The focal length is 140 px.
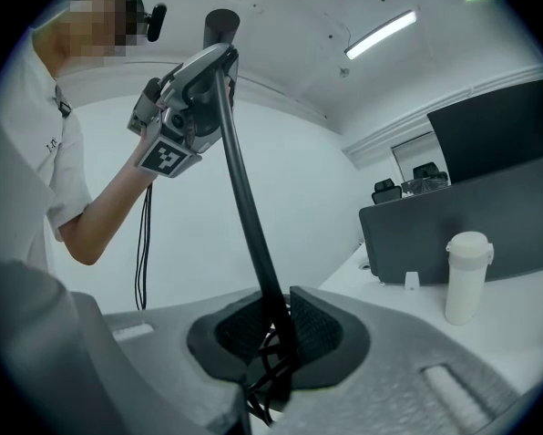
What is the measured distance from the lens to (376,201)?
206.1 cm

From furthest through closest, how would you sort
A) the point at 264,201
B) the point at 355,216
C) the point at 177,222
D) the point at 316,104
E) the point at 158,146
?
the point at 316,104 → the point at 355,216 → the point at 264,201 → the point at 177,222 → the point at 158,146

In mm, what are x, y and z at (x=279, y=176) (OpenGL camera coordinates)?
(83, 450, -1475)

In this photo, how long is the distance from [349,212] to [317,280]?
135.4cm

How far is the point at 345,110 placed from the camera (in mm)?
2518

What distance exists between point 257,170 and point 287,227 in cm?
65.6

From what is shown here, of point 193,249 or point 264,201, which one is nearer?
point 193,249

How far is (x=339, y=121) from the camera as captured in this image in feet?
8.931

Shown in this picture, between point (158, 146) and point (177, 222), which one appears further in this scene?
point (177, 222)

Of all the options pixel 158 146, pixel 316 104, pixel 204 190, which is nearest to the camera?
pixel 158 146

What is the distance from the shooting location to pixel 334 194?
201.8cm

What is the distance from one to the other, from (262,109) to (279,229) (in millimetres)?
1567

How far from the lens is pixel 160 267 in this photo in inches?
30.56

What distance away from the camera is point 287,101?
2.265 metres

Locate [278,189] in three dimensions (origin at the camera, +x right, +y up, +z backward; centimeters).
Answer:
(7.1, 29.8, -143.2)

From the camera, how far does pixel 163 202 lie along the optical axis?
0.864 m

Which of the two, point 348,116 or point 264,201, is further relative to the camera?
point 348,116

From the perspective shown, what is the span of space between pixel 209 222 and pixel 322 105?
3645mm

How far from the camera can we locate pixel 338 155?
240.4 centimetres

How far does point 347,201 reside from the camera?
2.217 m

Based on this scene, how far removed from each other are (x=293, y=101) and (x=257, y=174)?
2271mm

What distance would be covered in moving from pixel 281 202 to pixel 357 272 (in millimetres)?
1034

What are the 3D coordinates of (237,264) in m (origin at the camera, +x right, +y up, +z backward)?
(-0.277, -0.381, -1.063)
